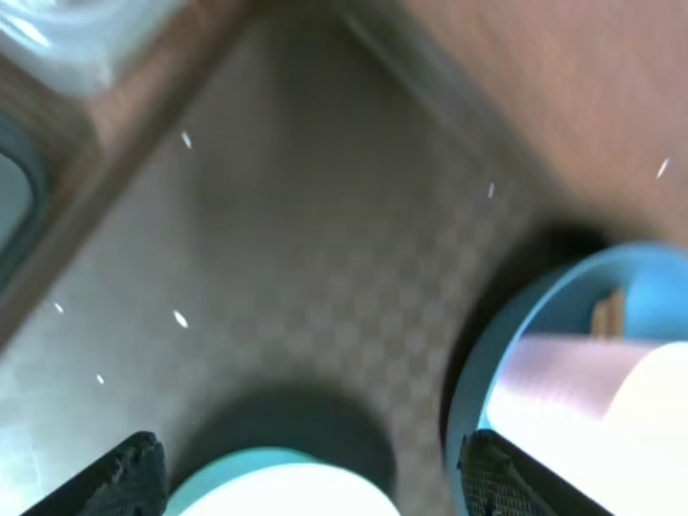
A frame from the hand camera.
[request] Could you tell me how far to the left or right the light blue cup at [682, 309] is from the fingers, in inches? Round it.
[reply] Right by 9 inches
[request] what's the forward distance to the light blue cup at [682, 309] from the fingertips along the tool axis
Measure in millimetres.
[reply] About 181 millimetres
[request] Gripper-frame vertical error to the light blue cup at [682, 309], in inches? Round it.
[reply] Down by 3 inches
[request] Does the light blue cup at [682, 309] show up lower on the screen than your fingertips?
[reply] No
